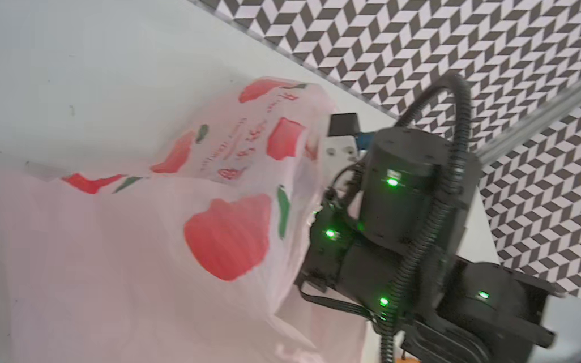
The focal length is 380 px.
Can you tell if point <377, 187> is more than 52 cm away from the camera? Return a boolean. false
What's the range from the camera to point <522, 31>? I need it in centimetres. Around 69.0 cm.
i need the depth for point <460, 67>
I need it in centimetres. Maybe 72.8 cm.
